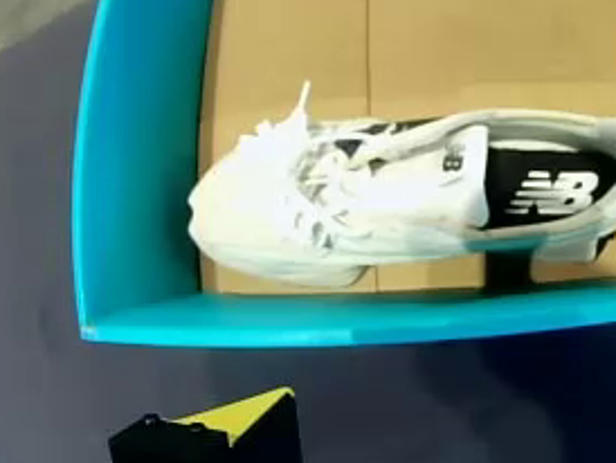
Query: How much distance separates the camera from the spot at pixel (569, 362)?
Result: 11.3 in
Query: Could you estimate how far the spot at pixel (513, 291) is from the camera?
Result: 10.6 in
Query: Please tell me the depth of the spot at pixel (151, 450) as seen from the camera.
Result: 3.2 in
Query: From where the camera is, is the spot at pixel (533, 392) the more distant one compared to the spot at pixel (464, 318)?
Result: yes
